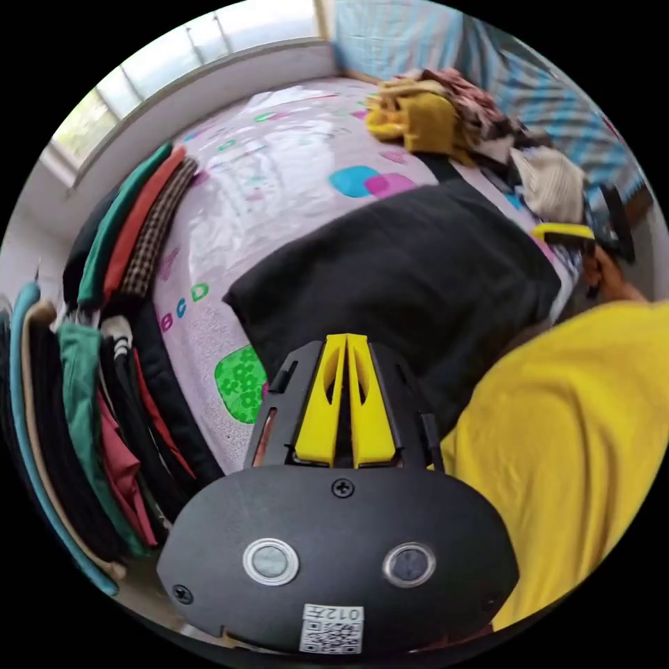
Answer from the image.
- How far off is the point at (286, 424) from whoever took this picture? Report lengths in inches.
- 3 in.
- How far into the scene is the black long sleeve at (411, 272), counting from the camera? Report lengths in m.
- About 0.23 m from the camera.
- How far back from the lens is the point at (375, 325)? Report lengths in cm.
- The depth is 22 cm.
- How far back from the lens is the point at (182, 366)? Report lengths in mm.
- It's 292 mm away.
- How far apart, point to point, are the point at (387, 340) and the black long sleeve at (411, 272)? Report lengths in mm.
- Just about 96 mm.
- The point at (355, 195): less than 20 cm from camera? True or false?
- false
